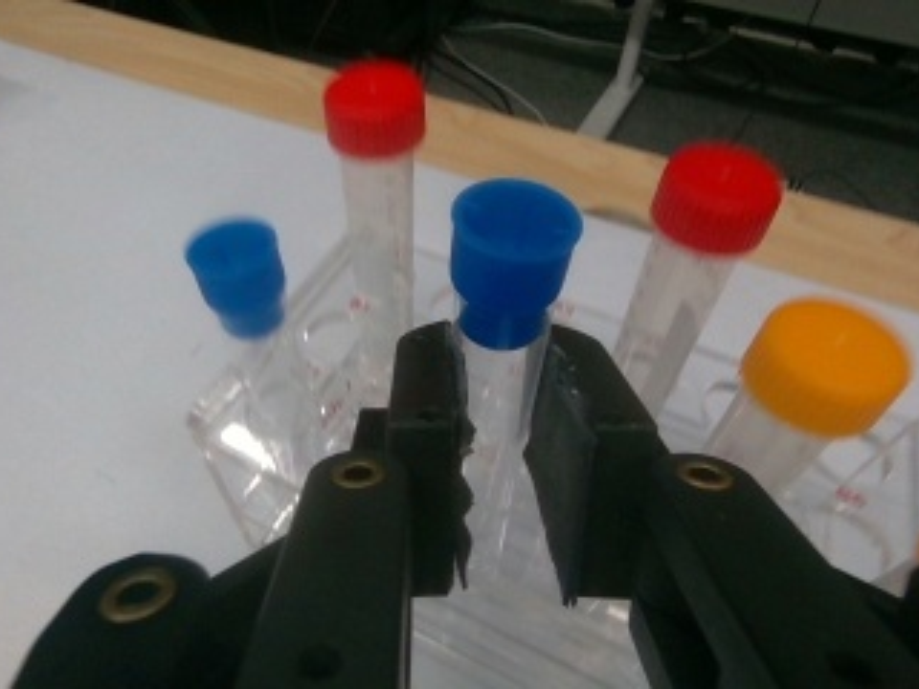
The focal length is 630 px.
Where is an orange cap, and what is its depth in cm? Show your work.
Pixel: (825, 363)
Endpoints: (788, 424), (861, 314)
Span in the image = sqrt((861 - 788)^2 + (424 - 314)^2) = 132 px
Physical span: about 2.0 cm
Depth = focal length * physical span / span in the image = 630 * 2.0 / 132 = 9.5 cm
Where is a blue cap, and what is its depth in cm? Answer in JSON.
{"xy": [515, 222], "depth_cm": 6.4}
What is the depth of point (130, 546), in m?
0.194
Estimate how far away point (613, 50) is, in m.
1.736
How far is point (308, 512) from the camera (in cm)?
6.4
